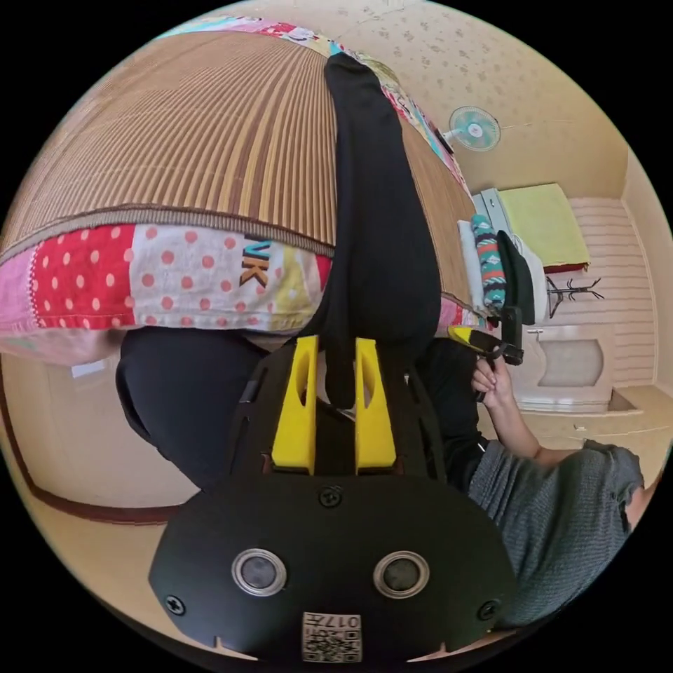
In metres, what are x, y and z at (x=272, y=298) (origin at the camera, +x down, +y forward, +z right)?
(-0.056, 0.233, -0.084)

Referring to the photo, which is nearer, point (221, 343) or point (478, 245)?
point (221, 343)

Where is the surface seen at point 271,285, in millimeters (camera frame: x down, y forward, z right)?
(-70, 223, -82)

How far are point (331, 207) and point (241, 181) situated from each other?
144 mm

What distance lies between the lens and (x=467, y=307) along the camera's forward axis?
679 millimetres

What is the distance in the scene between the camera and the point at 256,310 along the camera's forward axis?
227mm

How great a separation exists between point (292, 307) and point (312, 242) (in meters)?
0.092

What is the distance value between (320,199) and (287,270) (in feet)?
0.432

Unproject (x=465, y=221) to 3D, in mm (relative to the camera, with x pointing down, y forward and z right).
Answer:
(-590, 734, 606)

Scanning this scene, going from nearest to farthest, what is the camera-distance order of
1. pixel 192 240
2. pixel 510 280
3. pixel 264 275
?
1. pixel 192 240
2. pixel 264 275
3. pixel 510 280

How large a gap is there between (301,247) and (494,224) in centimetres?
296.7

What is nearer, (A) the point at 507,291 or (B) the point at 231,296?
(B) the point at 231,296

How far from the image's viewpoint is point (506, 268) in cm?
60.2

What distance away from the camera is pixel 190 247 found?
145mm

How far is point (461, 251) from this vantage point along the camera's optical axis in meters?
0.721

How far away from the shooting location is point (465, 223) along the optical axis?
2.406 feet

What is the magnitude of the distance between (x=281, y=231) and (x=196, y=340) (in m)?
0.161

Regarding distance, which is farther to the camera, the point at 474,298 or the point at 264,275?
the point at 474,298

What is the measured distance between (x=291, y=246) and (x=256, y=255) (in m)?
0.048

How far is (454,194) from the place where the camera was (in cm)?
80.7

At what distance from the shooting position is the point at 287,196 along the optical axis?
0.207 meters

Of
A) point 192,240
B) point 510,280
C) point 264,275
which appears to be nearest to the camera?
point 192,240

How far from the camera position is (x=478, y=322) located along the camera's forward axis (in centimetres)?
82.8
